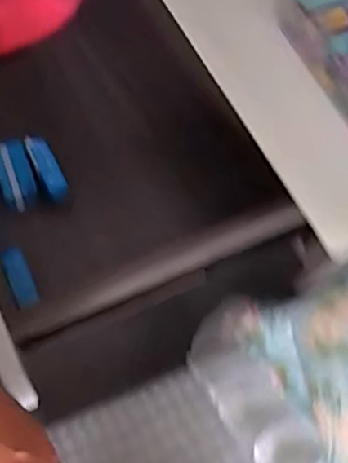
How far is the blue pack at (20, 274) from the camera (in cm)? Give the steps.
Opposite edges: (8, 248), (31, 306)
Actual size ~ 6.5 cm
Apparent size = sqrt((31 - 8)**2 + (306 - 248)**2) = 62 px
Focal length ~ 610 px
Depth = focal length * actual size / apparent size = 610 * 6.5 / 62 = 64.0 cm
